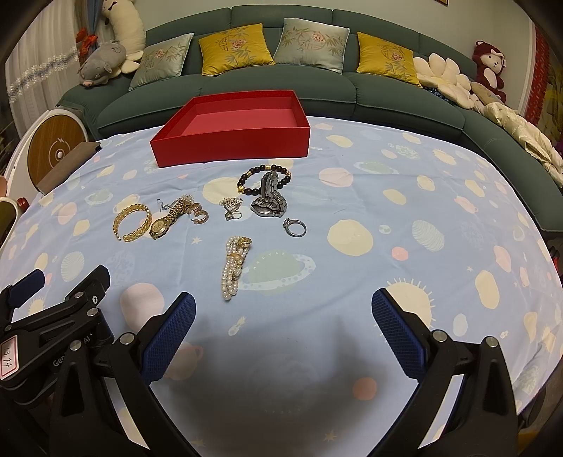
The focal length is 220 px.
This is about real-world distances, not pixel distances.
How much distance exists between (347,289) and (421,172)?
26.6 cm

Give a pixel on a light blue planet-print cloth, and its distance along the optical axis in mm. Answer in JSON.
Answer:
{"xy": [405, 229], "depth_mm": 223}

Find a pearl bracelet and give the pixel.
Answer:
(233,267)

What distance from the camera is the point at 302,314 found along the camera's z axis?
0.538 ft

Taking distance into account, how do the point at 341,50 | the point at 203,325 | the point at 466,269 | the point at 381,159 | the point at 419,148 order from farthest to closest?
the point at 341,50 → the point at 419,148 → the point at 381,159 → the point at 466,269 → the point at 203,325

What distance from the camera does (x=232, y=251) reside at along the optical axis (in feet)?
0.64

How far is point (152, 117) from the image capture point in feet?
2.73

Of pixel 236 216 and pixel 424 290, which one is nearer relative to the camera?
pixel 424 290

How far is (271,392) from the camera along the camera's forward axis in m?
0.12

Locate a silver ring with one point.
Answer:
(294, 227)

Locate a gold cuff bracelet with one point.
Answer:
(132,222)

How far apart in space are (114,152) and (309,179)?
1.430 ft

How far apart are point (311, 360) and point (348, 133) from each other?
38.6 cm

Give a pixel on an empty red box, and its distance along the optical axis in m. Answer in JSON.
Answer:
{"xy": [232, 147], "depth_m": 0.291}

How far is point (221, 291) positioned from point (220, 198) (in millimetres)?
122

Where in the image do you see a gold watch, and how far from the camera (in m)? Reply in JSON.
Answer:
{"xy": [165, 219], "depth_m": 0.227}

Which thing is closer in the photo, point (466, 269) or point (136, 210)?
point (466, 269)

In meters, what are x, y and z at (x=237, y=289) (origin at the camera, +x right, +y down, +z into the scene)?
(-0.038, 0.052, 0.178)

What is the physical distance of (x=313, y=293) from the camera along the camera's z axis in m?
0.18

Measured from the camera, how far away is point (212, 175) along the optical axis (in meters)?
0.28

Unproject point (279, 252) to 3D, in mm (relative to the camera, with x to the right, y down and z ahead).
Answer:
(-2, 23, 204)

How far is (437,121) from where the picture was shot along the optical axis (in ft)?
2.61

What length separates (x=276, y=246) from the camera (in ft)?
0.68
